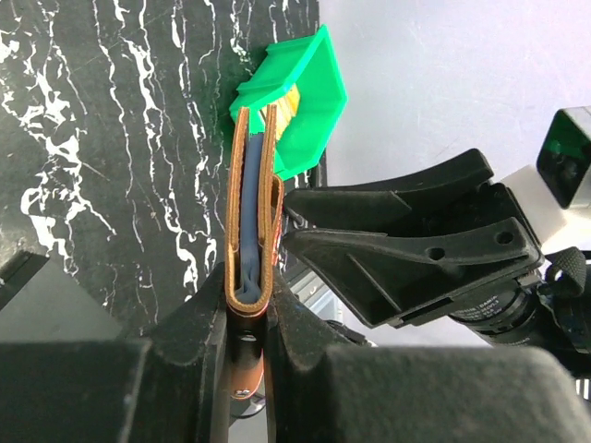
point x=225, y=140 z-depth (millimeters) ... 488
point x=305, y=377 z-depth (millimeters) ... 42
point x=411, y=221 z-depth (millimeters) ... 267
